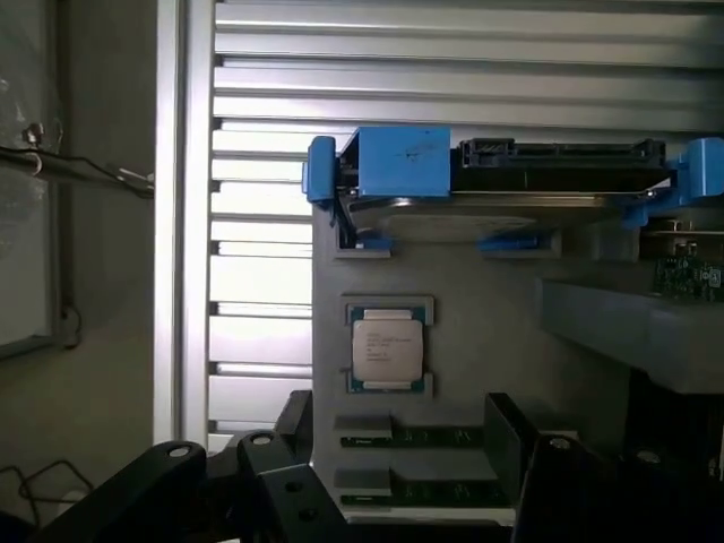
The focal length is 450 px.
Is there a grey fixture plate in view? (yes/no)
yes
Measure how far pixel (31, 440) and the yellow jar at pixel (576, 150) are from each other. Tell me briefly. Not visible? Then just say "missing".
missing
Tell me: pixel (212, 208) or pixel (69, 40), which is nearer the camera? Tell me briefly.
Of the two, pixel (212, 208) and pixel (69, 40), the one nearest the camera is pixel (212, 208).
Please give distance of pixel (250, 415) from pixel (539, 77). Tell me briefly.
Taking depth into account, pixel (250, 415) and pixel (539, 77) are 28.5 cm apart.
